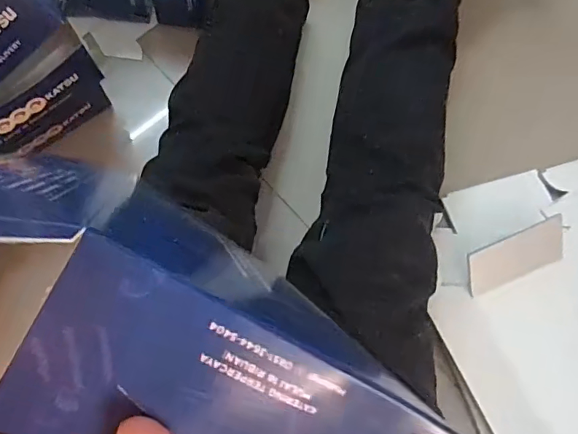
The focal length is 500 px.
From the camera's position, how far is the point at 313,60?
60.1 centimetres

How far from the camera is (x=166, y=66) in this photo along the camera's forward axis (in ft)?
1.994

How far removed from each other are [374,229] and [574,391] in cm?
28.4

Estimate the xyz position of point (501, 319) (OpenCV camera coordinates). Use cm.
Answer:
(21.6, 10.6, 56.1)

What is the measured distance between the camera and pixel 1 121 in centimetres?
44.7

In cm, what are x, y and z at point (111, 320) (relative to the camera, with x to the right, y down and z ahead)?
(-4.0, 2.3, 10.7)

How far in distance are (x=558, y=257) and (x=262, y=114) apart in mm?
346

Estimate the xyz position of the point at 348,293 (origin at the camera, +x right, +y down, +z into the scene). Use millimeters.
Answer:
(47, 64, 433)

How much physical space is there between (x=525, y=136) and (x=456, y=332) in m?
0.346

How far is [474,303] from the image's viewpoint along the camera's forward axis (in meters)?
0.556

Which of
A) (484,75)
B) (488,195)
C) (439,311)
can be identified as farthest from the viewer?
(484,75)

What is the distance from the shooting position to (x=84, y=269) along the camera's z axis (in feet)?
0.339

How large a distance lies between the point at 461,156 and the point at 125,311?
0.718 m

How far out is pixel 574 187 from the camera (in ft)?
1.997

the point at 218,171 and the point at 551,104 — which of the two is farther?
the point at 551,104

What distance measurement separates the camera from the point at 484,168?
2.523ft

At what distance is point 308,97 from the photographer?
1.918 ft

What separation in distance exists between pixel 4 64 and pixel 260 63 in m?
0.250

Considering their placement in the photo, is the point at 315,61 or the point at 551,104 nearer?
the point at 315,61

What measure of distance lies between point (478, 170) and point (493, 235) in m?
0.220

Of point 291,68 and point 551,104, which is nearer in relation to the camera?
point 291,68

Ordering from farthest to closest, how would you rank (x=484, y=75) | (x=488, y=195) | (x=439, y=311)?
(x=484, y=75) > (x=488, y=195) > (x=439, y=311)

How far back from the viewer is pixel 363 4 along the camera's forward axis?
0.616 meters
